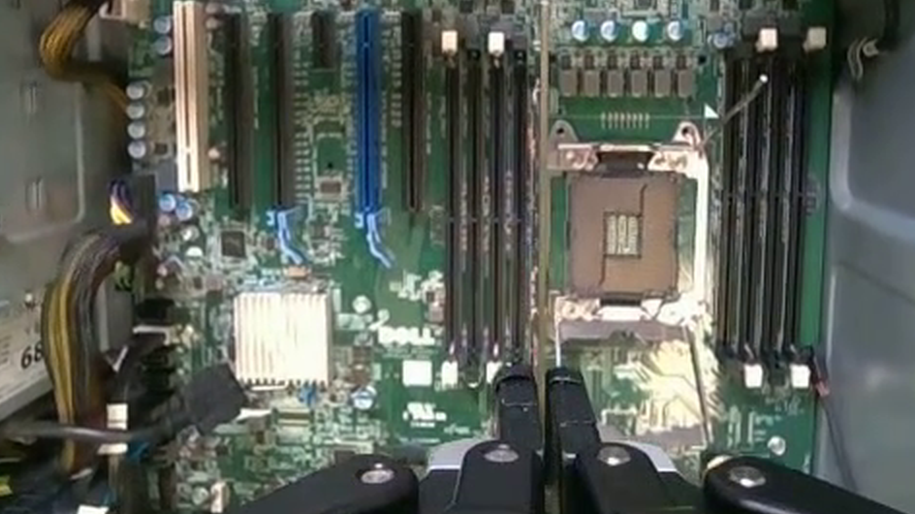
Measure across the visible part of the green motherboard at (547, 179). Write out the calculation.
True size ≈ 30.6 cm
Endpoints: (160, 206), (827, 160)
Apparent size = √((827 - 160)² + (206 - 160)²) = 669 px
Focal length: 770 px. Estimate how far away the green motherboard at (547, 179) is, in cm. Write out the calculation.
Distance from the camera = focal length · true size / apparent size = 770 · 30.6 / 669 = 35.2 cm
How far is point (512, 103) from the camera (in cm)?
34.4
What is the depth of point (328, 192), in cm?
35.7
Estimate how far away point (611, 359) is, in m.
0.356
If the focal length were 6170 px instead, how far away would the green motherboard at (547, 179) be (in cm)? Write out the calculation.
Distance from the camera = focal length · true size / apparent size = 6170 · 30.6 / 669 = 282.2 cm
